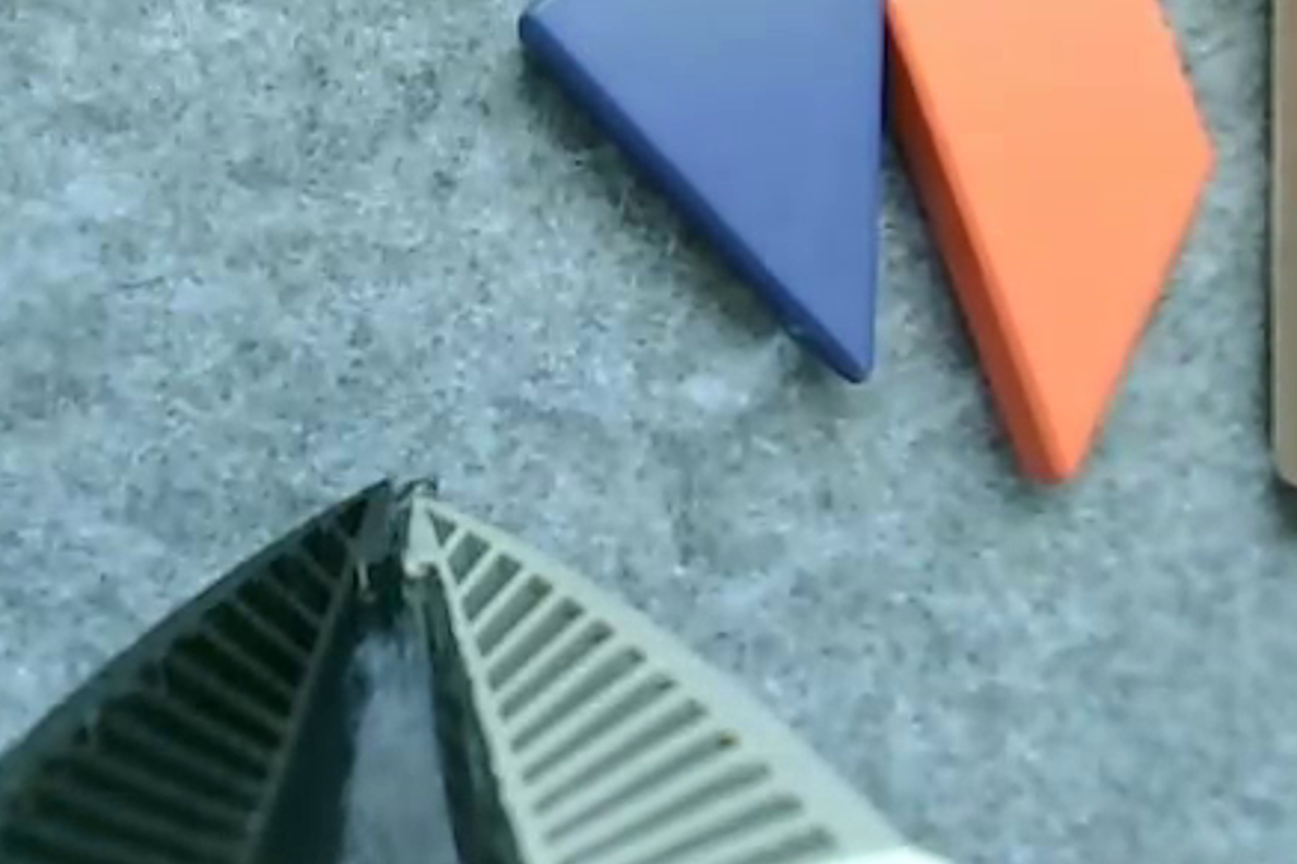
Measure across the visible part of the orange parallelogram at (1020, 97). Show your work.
Physical size ≈ 2.7 cm
Edge pixels: (901, 141), (1177, 41)
Size in pixels = √((1177 - 901)² + (141 - 41)²) = 294 px
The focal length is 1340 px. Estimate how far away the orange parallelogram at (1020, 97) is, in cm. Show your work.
Distance = focal length × physical size / size in pixels = 1340 × 2.7 / 294 = 12.3 cm
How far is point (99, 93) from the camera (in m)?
0.13
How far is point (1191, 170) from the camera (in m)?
0.13
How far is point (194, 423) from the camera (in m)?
0.13
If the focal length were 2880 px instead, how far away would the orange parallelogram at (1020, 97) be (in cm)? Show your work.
Distance = focal length × physical size / size in pixels = 2880 × 2.7 / 294 = 26.4 cm
